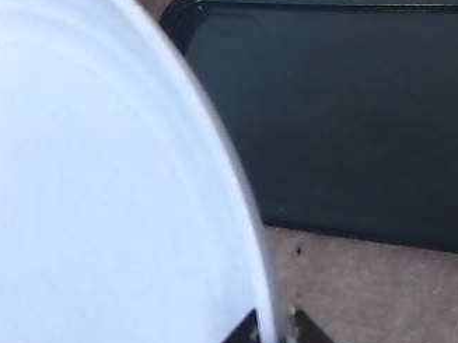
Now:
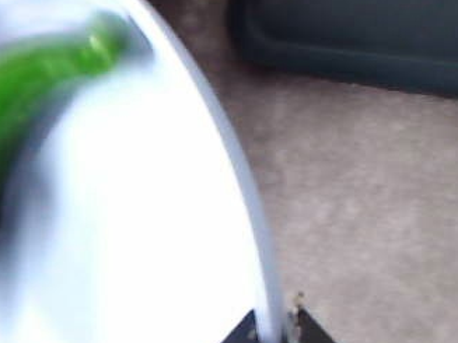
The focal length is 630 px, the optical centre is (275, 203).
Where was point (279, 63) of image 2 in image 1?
hidden
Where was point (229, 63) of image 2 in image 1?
hidden
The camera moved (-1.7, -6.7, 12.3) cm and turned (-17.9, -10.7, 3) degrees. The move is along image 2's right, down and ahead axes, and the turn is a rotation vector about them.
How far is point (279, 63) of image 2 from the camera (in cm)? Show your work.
In image 1: hidden, so can't triangulate
Estimated depth ≈ 26.6 cm
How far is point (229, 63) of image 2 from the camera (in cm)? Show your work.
In image 1: hidden, so can't triangulate
Estimated depth ≈ 28.4 cm
